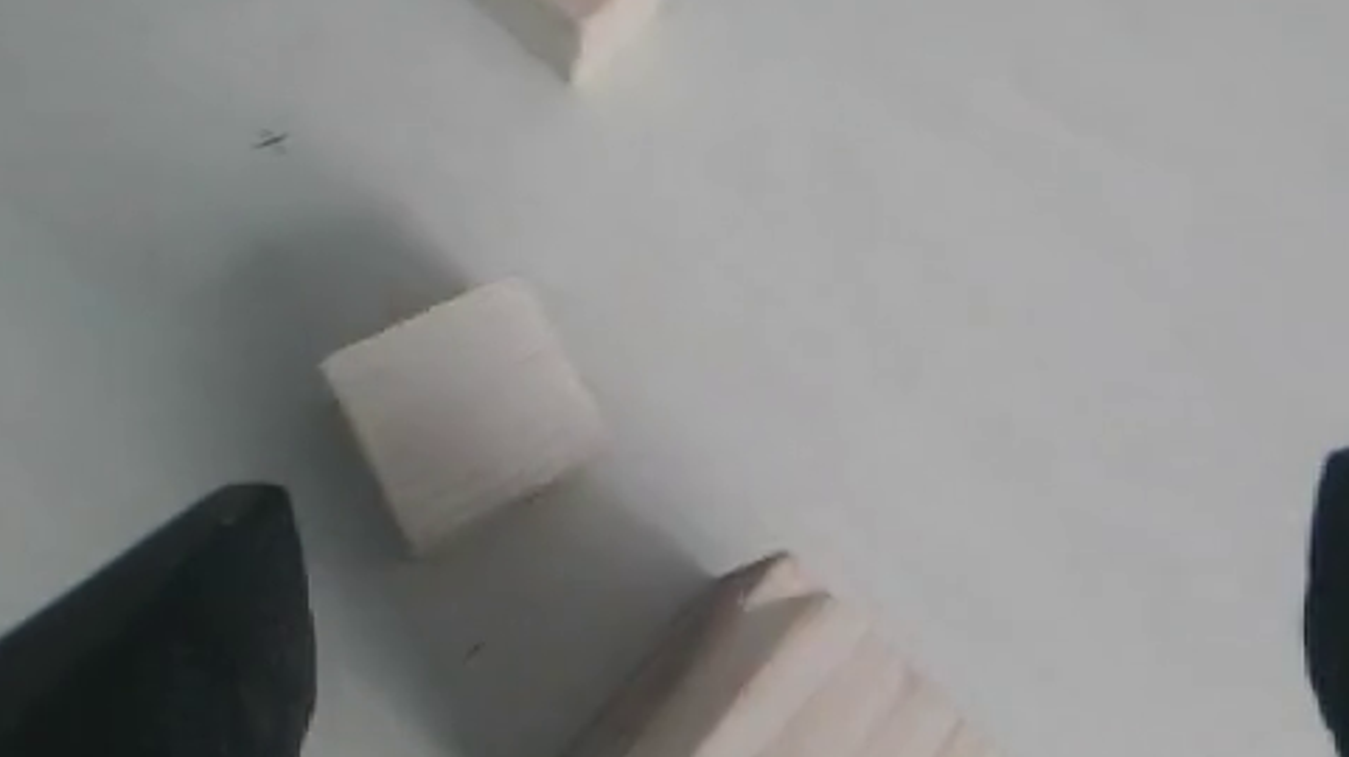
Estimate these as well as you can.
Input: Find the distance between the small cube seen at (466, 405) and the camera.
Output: About 12.6 in.
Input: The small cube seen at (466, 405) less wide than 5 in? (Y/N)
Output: Y.
